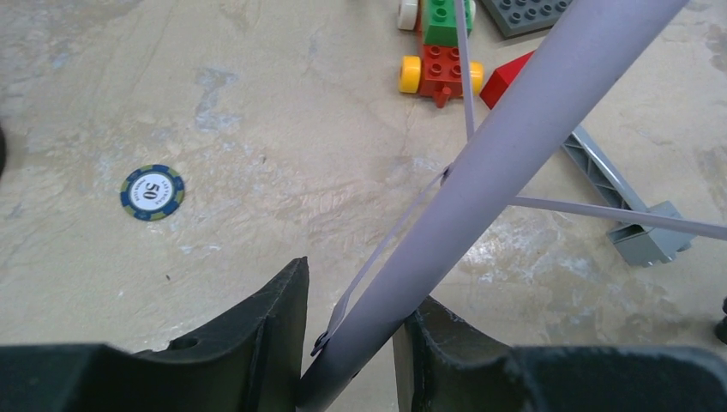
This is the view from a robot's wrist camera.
### Tell me the sideways distance I'd have to cover to line up with the red-headed grey toy hammer at (613, 193).
Right 18.9 cm

### Please report the distance between the lens and the red-headed grey toy hammer at (613, 193).
27.0 cm

